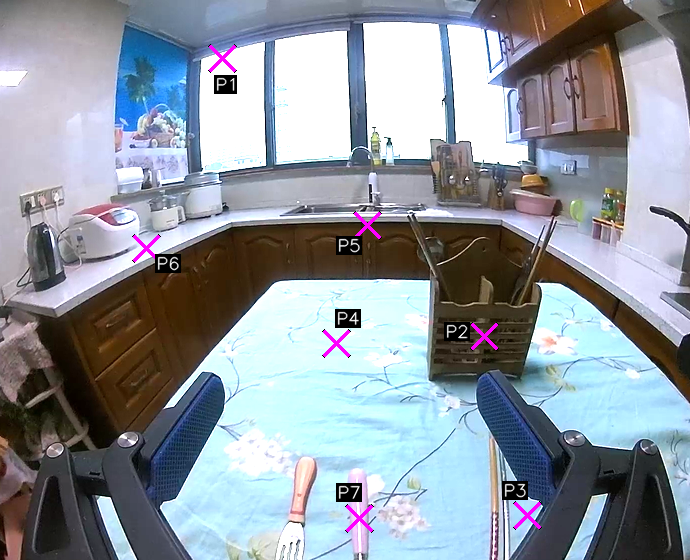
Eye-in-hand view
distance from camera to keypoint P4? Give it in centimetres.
Approximately 51 centimetres
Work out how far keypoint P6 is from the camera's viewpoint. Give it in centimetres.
Approximately 114 centimetres
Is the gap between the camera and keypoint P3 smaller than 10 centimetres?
No
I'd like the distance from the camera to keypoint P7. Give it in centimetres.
Approximately 22 centimetres
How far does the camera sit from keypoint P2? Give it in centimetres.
Approximately 38 centimetres
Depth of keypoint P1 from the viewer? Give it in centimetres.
Approximately 193 centimetres
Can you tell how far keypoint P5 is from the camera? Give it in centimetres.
Approximately 155 centimetres
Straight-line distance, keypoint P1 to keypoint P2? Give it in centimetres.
Approximately 272 centimetres
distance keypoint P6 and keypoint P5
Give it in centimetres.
Approximately 106 centimetres
